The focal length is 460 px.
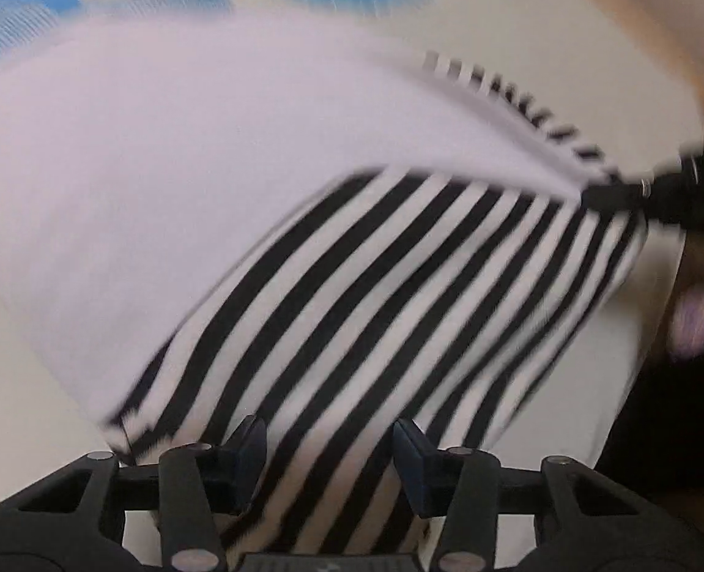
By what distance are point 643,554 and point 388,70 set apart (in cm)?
34.9

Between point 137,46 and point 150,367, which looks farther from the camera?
point 137,46

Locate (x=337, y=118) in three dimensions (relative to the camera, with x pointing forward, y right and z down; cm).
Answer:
(28.8, -0.9, -11.1)

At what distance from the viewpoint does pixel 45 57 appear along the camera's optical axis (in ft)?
0.865

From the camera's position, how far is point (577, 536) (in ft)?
0.194

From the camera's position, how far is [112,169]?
0.233 m

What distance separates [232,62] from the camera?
0.966ft

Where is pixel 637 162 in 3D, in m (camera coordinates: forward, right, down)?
(0.420, 0.316, -0.142)

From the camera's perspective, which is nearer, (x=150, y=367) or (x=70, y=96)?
(x=150, y=367)

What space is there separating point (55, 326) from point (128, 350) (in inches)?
1.68

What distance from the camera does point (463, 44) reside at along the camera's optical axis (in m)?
0.410

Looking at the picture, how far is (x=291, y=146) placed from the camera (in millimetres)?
267

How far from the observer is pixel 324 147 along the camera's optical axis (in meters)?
0.272

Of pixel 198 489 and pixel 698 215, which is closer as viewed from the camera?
pixel 198 489

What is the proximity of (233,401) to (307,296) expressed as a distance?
62mm

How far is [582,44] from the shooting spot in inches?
20.88

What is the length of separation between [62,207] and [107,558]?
22.1 cm

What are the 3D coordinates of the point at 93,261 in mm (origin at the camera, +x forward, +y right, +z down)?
(205, -131, -15)

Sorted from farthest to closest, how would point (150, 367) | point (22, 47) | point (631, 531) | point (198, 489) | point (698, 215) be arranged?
point (22, 47) → point (698, 215) → point (150, 367) → point (198, 489) → point (631, 531)

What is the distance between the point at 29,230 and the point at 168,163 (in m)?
0.089

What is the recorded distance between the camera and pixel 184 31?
30.3 cm

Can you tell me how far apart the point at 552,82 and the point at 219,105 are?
36.3cm

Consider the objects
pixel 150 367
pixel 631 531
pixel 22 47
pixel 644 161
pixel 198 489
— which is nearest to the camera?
pixel 631 531
